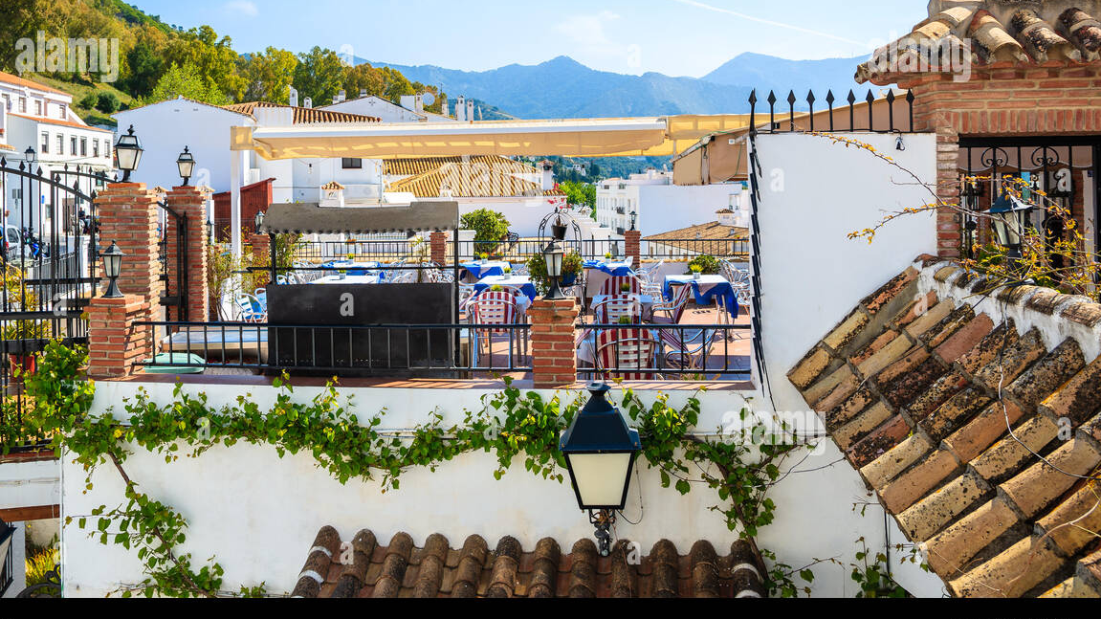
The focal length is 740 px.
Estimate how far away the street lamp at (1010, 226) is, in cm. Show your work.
Endpoints: (1018, 197), (1002, 247)
Physical size ≈ 28.8 cm
Size in the image = sqrt((1018 - 1002)^2 + (247 - 197)^2) = 52 px
Depth = focal length * physical size / size in the image = 740 * 28.8 / 52 = 409.8 cm
